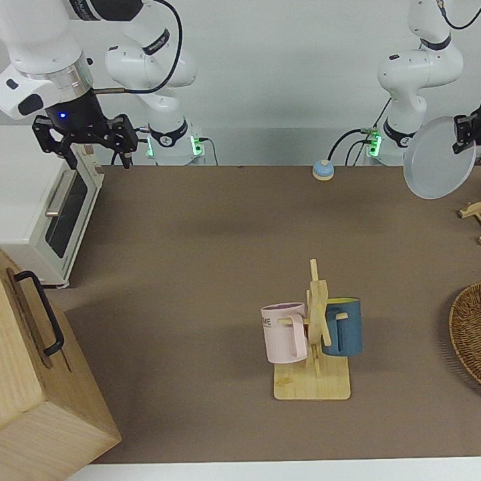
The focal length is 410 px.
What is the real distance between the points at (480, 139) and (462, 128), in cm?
7.1
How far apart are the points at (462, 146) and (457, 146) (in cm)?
1.2
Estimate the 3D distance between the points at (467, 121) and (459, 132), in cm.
2.6
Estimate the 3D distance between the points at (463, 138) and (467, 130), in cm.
2.4
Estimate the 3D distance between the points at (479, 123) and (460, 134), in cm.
3.9
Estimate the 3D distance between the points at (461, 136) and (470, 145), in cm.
5.2
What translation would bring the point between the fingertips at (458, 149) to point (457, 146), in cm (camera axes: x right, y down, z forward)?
-1.2, -0.2, -2.3
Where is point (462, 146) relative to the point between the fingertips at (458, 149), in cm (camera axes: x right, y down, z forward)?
-0.4, 0.0, -3.1
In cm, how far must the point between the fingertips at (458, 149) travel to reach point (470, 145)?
3.4
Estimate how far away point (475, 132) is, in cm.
80.9
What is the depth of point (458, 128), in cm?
79.6
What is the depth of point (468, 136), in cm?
83.0
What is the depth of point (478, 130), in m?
0.800
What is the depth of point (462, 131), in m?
0.807
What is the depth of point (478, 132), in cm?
80.8
